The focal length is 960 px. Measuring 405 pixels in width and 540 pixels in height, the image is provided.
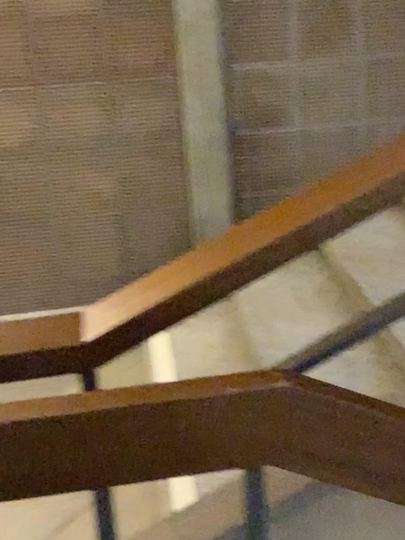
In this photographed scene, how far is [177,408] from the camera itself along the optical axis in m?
1.22

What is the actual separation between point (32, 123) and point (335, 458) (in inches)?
101

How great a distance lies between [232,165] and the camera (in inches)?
146

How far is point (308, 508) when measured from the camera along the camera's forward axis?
153 centimetres

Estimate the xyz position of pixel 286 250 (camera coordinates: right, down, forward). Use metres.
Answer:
(0.12, -0.03, 1.41)

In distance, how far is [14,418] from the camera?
1.22 metres

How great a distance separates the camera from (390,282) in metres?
2.84

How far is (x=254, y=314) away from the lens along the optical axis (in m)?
2.96

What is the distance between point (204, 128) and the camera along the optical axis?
3.63 m

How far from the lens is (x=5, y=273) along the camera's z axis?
3747mm

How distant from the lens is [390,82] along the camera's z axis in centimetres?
365

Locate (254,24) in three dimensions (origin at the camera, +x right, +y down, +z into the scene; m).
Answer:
(0.19, -0.92, 3.54)

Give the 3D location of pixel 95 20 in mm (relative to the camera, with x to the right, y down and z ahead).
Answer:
(-387, -907, 3467)
